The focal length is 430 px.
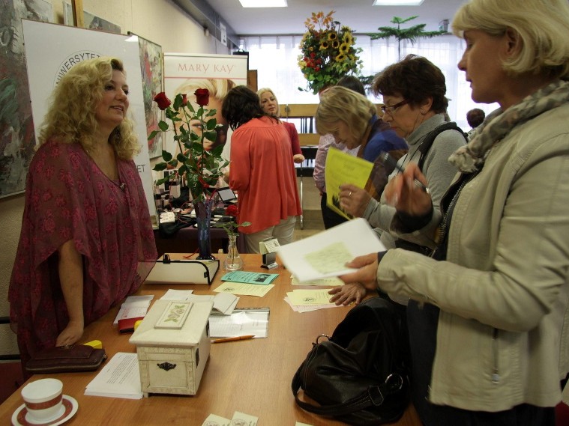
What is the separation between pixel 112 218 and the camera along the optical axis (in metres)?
1.65

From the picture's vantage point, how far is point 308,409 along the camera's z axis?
3.48ft

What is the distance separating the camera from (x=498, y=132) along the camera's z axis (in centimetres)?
82

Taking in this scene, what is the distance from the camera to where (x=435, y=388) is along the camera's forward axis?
0.86m

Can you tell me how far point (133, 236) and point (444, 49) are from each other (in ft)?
28.4

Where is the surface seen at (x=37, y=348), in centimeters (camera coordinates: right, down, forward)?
(-92, 51, 159)

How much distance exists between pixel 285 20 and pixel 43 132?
22.8 ft

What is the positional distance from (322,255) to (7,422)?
0.87 m

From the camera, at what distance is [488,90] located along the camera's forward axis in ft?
2.78

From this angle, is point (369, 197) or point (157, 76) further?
point (157, 76)

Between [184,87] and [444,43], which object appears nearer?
[184,87]

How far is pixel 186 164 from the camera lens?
210 centimetres

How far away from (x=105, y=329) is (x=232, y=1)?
20.0 feet

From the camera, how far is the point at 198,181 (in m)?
2.09

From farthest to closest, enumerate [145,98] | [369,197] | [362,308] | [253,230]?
[145,98]
[253,230]
[369,197]
[362,308]

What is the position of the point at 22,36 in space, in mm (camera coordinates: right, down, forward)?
(-1309, -883, 2123)

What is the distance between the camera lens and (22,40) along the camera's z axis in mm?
2133

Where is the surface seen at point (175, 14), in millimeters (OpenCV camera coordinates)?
(-1331, -2432, 5215)

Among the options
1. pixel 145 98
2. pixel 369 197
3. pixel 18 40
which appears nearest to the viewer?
pixel 369 197

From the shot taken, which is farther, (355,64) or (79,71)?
(355,64)

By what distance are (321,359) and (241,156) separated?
206 cm

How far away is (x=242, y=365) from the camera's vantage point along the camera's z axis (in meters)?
1.28

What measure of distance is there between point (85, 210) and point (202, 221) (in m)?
0.69
